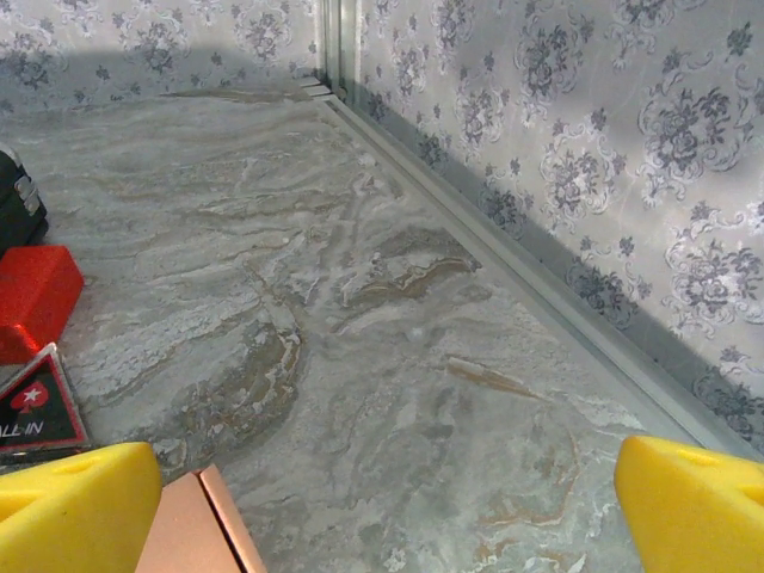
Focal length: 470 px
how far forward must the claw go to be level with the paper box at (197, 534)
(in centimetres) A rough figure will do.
3
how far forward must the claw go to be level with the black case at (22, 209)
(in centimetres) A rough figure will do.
20
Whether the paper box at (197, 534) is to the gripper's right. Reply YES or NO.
NO
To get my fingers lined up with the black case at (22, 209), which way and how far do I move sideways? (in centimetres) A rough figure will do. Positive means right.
-21
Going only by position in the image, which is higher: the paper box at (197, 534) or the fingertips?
the fingertips
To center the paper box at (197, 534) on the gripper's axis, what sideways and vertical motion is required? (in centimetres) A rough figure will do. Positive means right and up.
[-6, -6]
